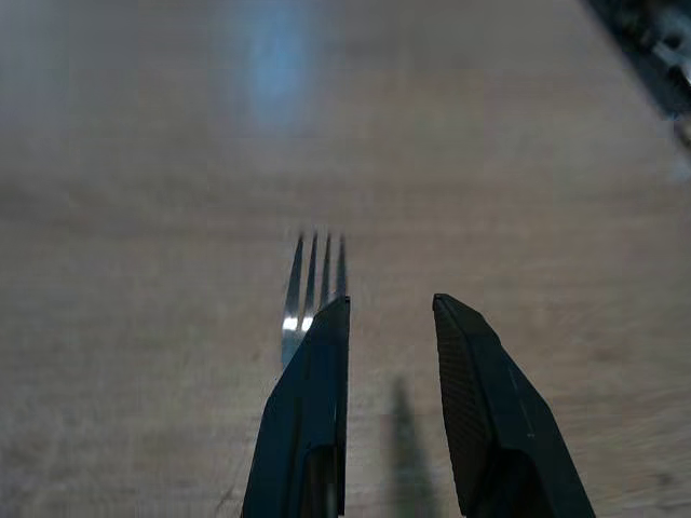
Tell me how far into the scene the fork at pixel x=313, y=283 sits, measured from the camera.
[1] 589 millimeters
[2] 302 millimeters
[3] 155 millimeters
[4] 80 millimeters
3

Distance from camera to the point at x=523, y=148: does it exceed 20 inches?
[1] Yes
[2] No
2

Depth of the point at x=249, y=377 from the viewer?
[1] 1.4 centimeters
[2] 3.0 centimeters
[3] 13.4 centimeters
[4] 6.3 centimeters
3

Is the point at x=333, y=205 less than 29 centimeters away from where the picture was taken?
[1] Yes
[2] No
1

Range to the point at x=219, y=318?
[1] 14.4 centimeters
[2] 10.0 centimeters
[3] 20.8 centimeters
1

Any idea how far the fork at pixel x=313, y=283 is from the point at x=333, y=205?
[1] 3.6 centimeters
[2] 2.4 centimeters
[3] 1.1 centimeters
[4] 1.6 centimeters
1

